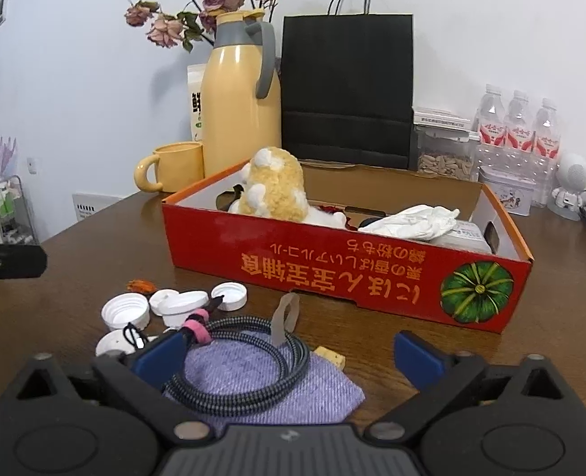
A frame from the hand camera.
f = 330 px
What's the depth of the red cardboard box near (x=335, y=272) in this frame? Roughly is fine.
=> Somewhere near 0.26 m.
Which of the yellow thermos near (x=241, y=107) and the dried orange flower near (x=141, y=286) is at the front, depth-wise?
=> The dried orange flower is nearer.
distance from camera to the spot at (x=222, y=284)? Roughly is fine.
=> Around 0.29 m.
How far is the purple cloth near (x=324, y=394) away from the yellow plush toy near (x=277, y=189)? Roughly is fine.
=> They're about 0.17 m apart.
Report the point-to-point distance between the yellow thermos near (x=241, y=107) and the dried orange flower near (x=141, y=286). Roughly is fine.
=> 0.34 m or so.
